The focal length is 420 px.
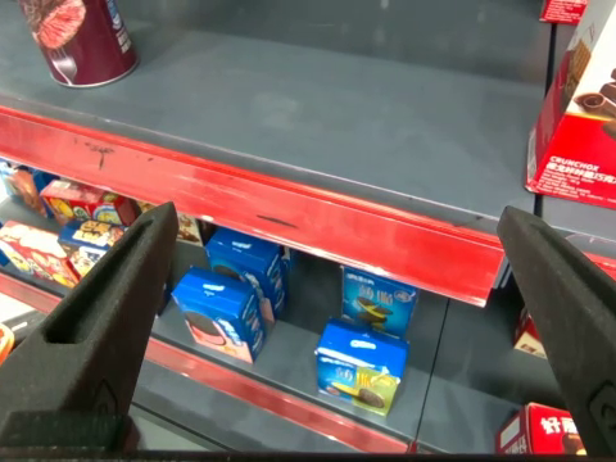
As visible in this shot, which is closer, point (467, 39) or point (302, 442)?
point (467, 39)

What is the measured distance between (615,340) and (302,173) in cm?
19.1

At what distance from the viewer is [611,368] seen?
0.249ft

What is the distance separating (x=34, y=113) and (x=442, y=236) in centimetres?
30.1

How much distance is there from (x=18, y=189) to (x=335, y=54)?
72.4cm

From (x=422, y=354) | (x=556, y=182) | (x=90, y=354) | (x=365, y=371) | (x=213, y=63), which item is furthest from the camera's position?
(x=422, y=354)

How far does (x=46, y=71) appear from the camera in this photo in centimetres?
34.0

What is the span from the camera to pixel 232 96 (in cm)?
30.6

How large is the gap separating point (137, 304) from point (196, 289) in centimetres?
47.2

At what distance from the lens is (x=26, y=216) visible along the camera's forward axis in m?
0.783

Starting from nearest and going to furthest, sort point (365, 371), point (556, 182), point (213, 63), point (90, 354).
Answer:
point (90, 354)
point (556, 182)
point (213, 63)
point (365, 371)

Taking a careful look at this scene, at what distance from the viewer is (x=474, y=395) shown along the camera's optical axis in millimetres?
546

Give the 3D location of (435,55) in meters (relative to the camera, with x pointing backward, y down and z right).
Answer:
(-0.331, -0.139, 0.102)

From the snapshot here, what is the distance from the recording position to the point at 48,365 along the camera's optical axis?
0.229ft

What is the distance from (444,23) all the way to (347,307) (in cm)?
36.4

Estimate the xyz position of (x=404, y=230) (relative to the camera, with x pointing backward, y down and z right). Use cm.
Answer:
(-22.9, 0.0, 5.3)

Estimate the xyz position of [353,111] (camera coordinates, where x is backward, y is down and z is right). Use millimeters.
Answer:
(-286, -82, 31)

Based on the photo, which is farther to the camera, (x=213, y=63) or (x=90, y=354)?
(x=213, y=63)

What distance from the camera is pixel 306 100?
29.7 cm

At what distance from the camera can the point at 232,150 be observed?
0.863 feet

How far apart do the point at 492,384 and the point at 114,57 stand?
568 millimetres

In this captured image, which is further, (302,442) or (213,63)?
(302,442)

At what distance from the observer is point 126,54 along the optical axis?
32.8cm
